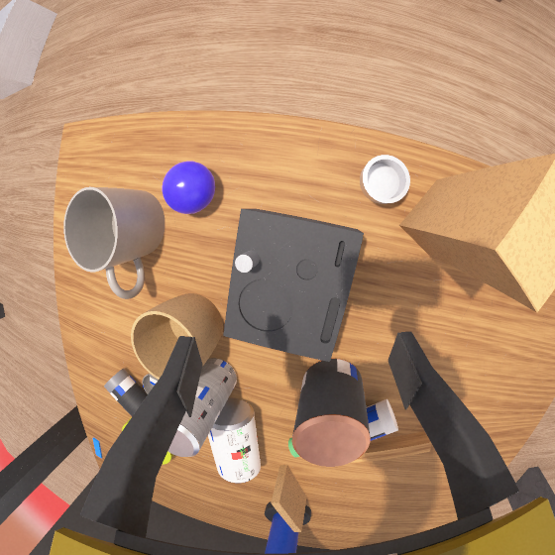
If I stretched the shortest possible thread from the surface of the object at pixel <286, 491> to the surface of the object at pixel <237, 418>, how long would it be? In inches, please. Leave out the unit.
1.3
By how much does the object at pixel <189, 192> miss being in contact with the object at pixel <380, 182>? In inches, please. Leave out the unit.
5.8
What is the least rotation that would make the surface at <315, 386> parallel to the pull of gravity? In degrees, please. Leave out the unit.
0
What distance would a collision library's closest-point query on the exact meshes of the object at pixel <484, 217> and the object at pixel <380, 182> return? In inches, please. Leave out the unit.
0.8
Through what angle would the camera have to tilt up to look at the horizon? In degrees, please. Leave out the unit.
73
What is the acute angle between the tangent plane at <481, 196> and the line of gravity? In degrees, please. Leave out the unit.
0
